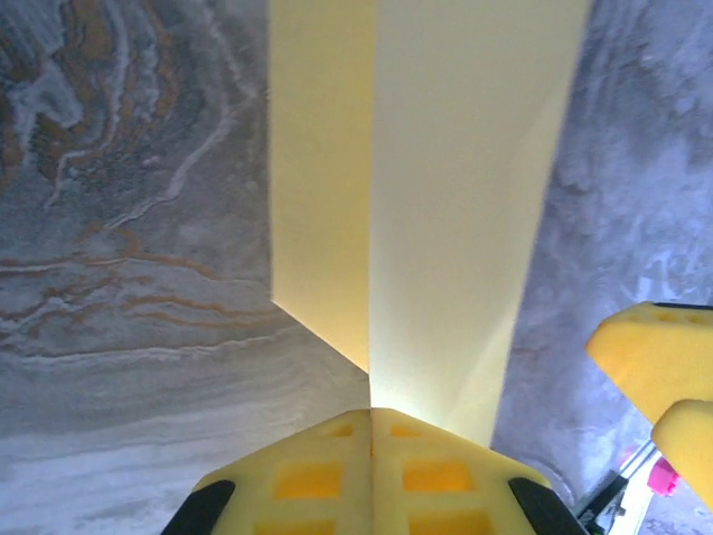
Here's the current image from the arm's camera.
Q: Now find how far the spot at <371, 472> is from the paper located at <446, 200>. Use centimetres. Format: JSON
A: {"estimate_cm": 7.9}
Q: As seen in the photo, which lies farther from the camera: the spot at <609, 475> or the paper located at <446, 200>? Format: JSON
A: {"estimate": "spot at <609, 475>"}
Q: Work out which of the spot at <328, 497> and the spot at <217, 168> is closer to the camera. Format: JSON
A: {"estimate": "spot at <328, 497>"}
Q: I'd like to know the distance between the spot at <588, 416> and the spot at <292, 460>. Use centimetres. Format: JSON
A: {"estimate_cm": 29.0}
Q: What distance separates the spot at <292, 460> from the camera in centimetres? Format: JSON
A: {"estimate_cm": 7.1}
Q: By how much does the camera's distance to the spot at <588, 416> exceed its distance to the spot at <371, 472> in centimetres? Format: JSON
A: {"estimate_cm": 23.1}
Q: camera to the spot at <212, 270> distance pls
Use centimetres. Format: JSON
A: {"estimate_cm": 9.0}
